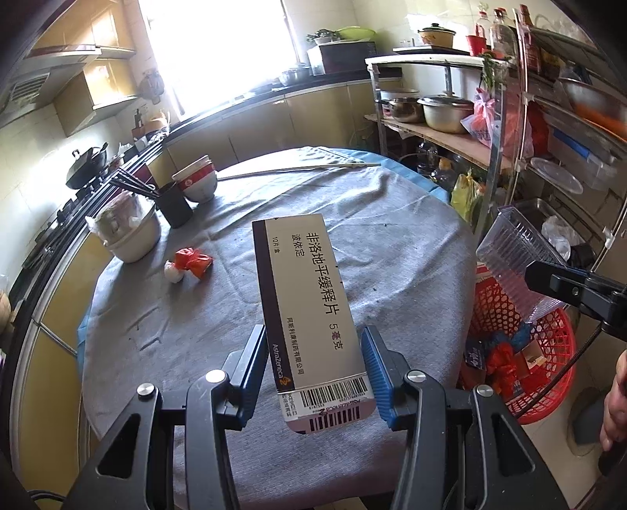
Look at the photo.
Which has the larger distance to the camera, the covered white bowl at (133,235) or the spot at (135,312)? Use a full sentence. Comparing the spot at (135,312) and the covered white bowl at (133,235), the more distant object is the covered white bowl at (133,235).
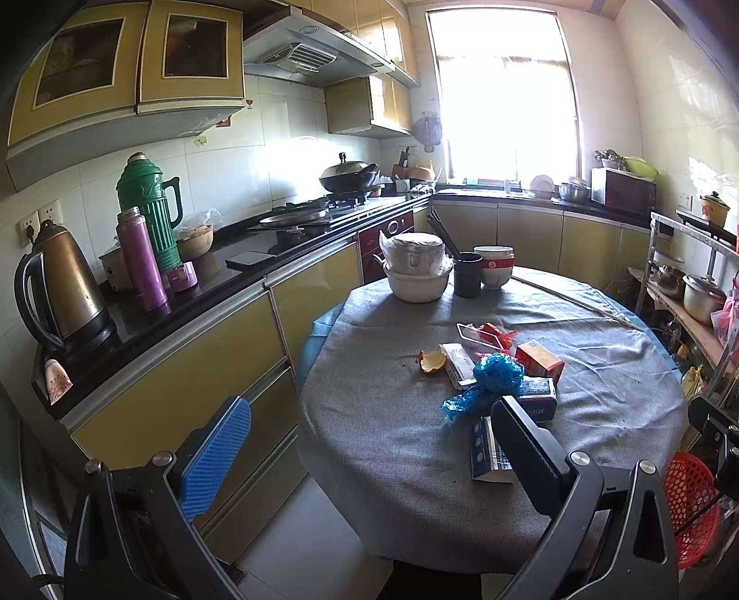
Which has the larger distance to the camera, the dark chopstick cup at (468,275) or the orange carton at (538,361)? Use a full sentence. Comparing the orange carton at (538,361) and the dark chopstick cup at (468,275), the more distant object is the dark chopstick cup.
